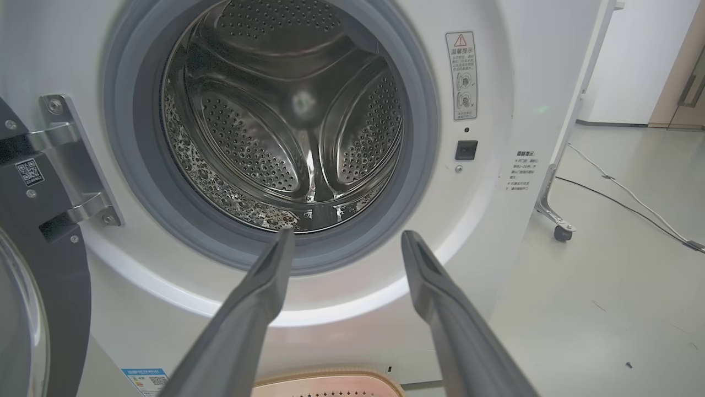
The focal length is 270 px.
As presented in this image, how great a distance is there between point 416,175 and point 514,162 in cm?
10.7

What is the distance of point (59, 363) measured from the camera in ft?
0.732

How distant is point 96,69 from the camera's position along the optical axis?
0.222 m

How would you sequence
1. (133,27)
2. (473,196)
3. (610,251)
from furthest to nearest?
(610,251) → (473,196) → (133,27)

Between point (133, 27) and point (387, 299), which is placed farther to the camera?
point (387, 299)

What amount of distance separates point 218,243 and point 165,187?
0.282 ft

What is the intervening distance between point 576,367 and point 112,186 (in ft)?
2.884

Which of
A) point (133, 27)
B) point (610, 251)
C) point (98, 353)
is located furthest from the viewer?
point (610, 251)

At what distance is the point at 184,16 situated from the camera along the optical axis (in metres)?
0.219

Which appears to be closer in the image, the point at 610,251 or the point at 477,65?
the point at 477,65

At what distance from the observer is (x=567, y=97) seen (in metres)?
0.260

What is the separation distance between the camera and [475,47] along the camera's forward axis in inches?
9.63

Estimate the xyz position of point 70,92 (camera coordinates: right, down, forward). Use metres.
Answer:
(-0.255, -0.107, 0.227)

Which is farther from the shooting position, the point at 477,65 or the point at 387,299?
the point at 387,299

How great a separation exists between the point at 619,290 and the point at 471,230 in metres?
0.760

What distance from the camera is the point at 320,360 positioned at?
413mm

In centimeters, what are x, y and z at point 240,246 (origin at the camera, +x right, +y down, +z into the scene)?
(-14.4, 4.5, 34.2)

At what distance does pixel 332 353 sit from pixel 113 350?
318 mm

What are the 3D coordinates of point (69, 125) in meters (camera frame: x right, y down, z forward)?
(-0.264, -0.079, 0.236)

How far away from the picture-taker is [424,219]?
337 millimetres

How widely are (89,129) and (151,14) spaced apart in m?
0.127

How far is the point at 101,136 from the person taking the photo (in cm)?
25.1

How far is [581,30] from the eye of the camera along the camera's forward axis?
0.747 feet
